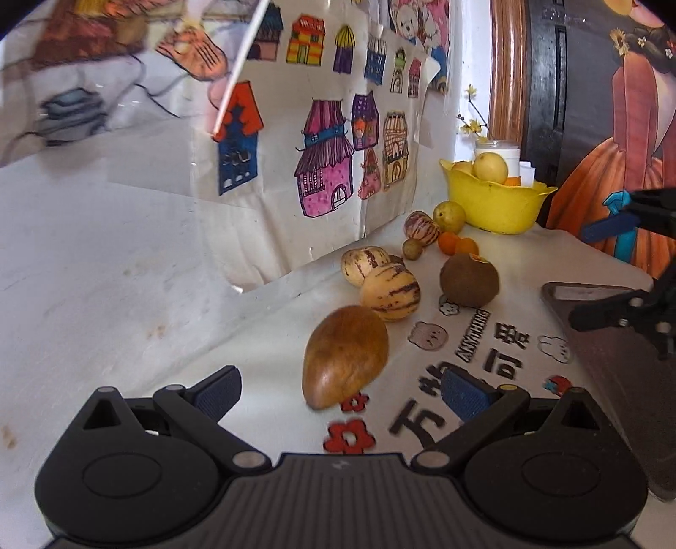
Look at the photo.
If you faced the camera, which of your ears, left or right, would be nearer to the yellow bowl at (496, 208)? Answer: Left
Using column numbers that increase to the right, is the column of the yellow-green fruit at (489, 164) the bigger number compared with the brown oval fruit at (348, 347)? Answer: Yes
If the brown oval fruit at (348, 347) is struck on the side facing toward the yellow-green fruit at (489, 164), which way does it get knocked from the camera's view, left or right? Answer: Left
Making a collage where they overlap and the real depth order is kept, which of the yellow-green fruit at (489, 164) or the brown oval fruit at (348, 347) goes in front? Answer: The brown oval fruit
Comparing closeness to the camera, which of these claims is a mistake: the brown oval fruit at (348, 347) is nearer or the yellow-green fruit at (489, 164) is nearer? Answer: The yellow-green fruit is nearer
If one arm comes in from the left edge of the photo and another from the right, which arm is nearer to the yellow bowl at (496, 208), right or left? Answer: Right
